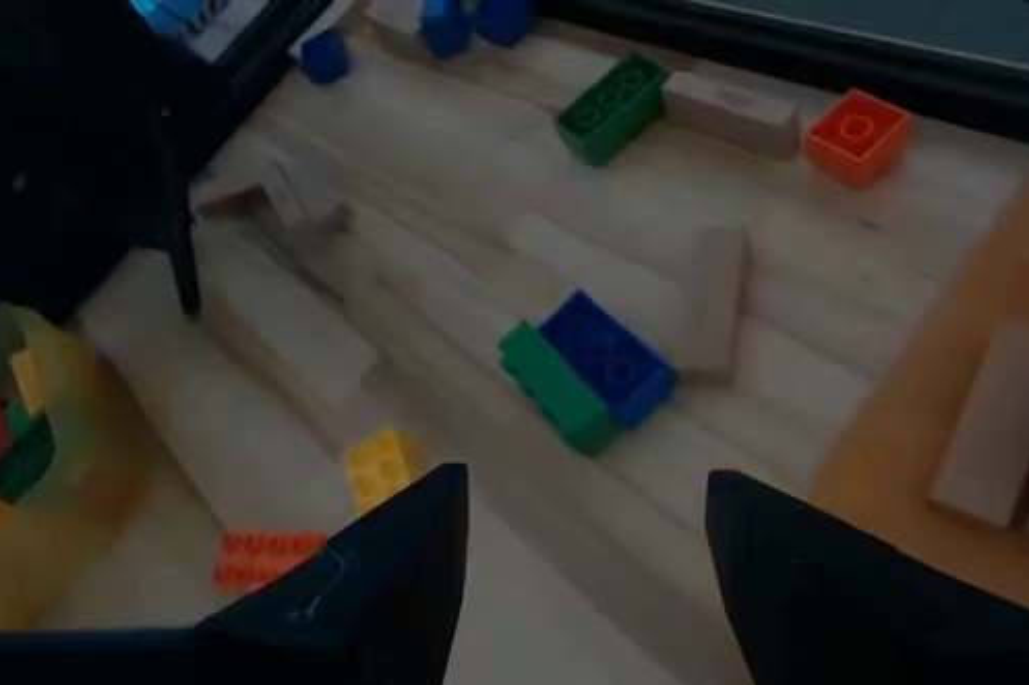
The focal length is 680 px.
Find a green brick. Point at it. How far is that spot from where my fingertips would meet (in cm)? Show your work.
Where the fingertips would meet: pixel (598, 490), depth: about 10.9 cm
Green brick: pixel (609, 104), depth: about 37.4 cm
Ahead = object depth - fingertip depth = 37.4 - 10.9 = 26.5 cm
Right of the fingertips: about 3.2 cm
Down from the fingertips: about -17.0 cm
Straight-line distance = sqrt(ahead^2 + right^2 + down^2) = sqrt(26.5^2 + 3.2^2 + (-17.0)^2) = 31.6 cm
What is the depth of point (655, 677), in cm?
26.3
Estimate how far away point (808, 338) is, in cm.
29.6
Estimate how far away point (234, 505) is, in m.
0.39
